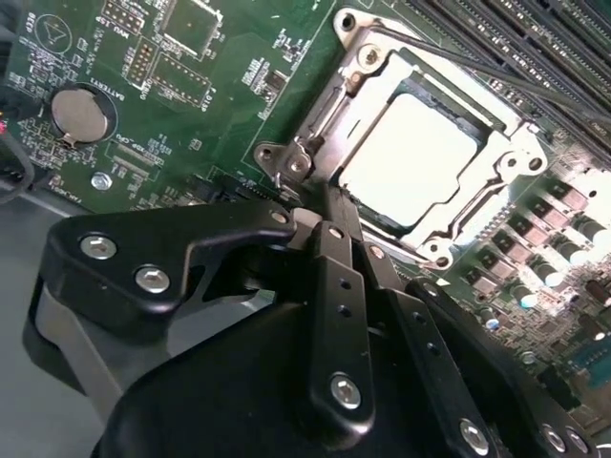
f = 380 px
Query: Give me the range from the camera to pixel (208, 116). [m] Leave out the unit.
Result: 0.15
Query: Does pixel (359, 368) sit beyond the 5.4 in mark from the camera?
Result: Nope
